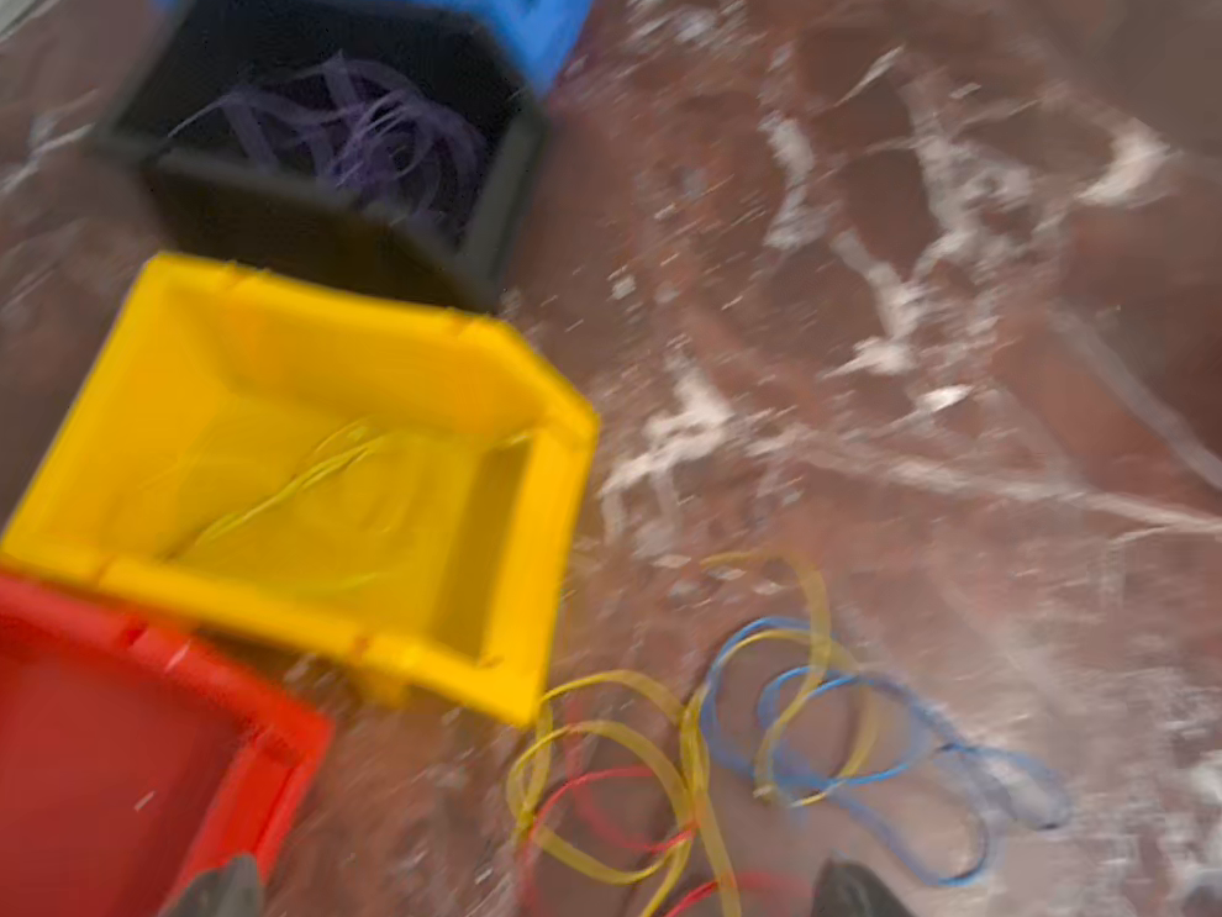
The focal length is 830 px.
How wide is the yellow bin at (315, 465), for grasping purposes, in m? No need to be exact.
It's about 0.12 m across.
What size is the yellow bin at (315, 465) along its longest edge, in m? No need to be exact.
Approximately 0.18 m.
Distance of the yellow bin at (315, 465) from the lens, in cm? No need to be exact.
37 cm or so.
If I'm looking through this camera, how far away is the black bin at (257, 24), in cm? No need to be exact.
Close to 41 cm.
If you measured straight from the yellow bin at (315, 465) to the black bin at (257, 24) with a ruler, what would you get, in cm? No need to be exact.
Best guess: 21 cm.
